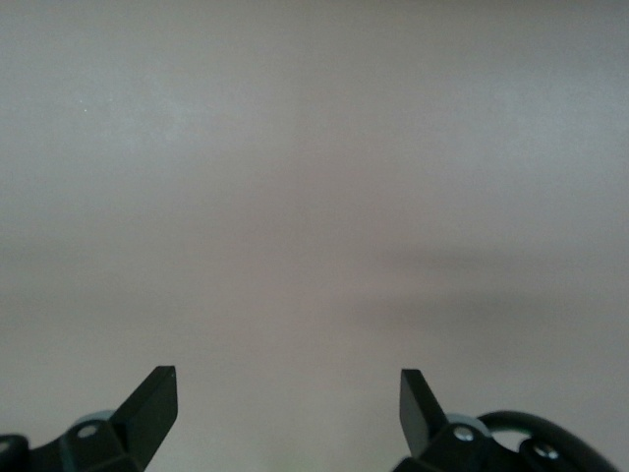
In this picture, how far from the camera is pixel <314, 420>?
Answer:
61.7 centimeters
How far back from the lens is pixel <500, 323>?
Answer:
58.9 centimeters
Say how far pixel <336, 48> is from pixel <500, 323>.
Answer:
47.4 centimeters
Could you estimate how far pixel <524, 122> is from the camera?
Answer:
53.6 centimeters
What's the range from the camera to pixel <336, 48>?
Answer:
51.6 centimeters
